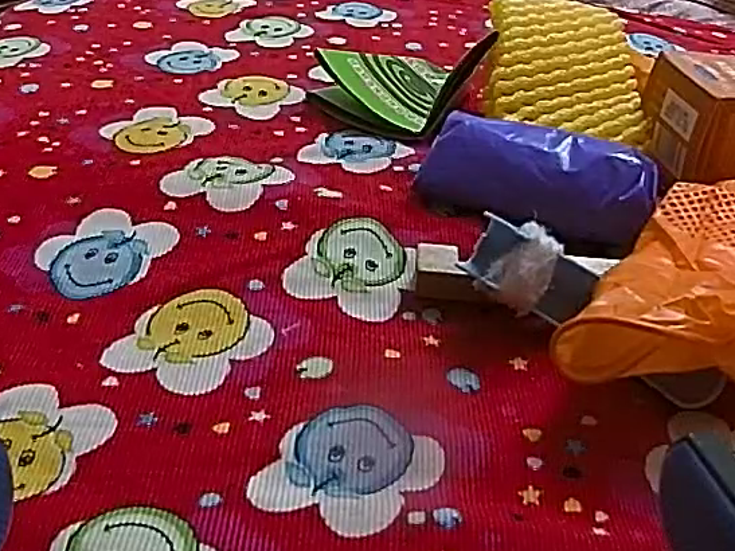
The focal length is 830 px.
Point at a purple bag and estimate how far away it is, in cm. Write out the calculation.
Position in the image: (540, 176)
Edge pixels: (429, 151), (653, 208)
Apparent span = √((653 − 429)² + (208 − 151)²) = 231 px
Physical span ≈ 7.2 cm
Distance from the camera = focal length × physical span / apparent span = 830 × 7.2 / 231 = 25.9 cm
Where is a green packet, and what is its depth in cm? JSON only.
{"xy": [393, 89], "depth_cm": 32.3}
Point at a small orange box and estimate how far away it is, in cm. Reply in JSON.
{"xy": [728, 122], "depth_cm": 25.2}
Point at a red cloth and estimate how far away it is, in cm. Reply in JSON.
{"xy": [137, 337], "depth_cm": 20.3}
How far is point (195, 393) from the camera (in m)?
0.188
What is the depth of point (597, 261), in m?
0.226
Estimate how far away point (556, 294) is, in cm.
20.4
